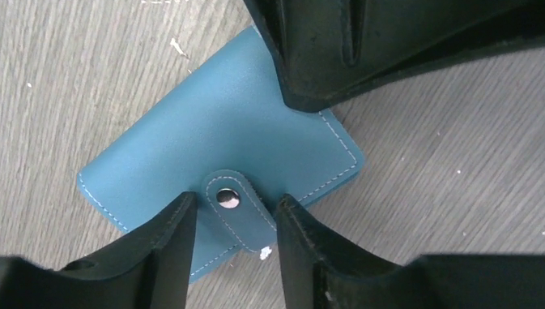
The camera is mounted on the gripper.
point (323, 4) depth value	9.0cm
point (224, 20) distance to camera	14.2cm
point (145, 36) depth estimate	14.4cm
range to point (375, 168)	16.3cm
closest to lens, point (283, 10) or point (174, 169)	point (283, 10)
depth of point (74, 164)	16.3cm
